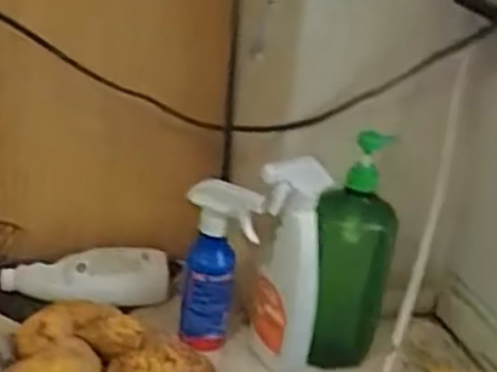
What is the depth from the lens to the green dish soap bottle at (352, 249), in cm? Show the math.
Edges: (363, 130), (348, 367)
Real span parallel to the image plane ≈ 27.6 cm
Span in the image = √((363 - 348)² + (367 - 130)²) = 237 px
Focal length ≈ 810 px
Distance from the camera = focal length · real span / span in the image = 810 · 27.6 / 237 = 94.3 cm
